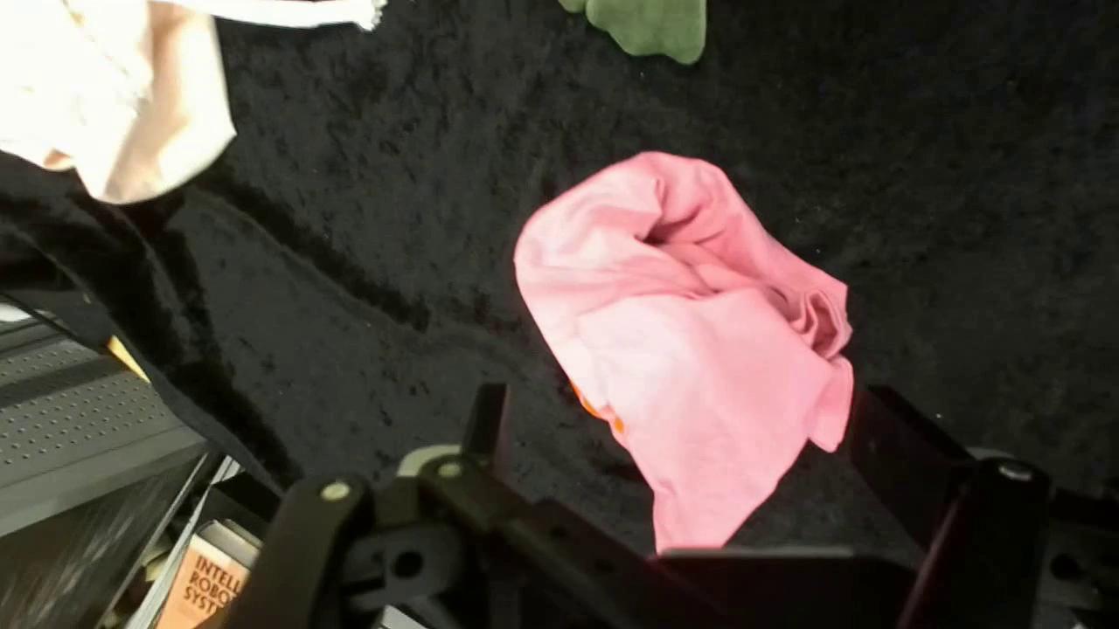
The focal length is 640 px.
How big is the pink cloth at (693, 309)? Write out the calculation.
Real size ≈ 16.6 cm
Edge pixels: (616, 165), (782, 475)
Apparent size = √((782 - 616)² + (475 - 165)²) = 352 px
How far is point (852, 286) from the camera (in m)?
0.323
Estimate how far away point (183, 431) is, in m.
1.348
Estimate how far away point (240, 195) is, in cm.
40.6
